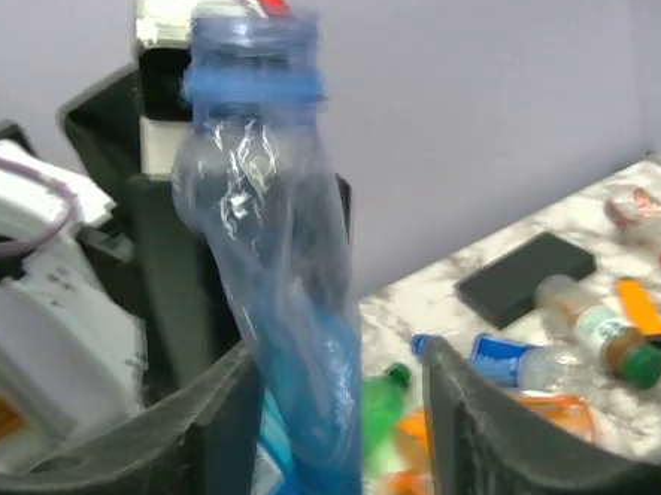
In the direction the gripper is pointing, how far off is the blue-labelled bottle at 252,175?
About 1.0 in.
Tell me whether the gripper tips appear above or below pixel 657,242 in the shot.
Below.
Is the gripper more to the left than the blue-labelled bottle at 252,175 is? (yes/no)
No.
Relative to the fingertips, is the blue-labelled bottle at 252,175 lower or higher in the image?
Higher.
